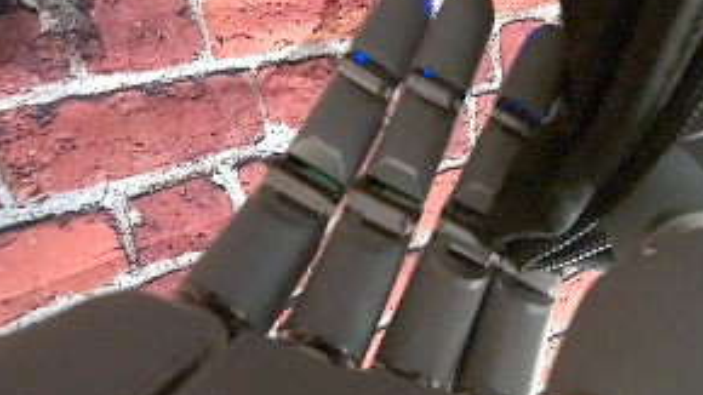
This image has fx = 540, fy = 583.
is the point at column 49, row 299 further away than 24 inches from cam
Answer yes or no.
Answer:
No
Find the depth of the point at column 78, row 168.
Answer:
Around 17.7 inches
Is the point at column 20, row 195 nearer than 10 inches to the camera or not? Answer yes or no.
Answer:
No
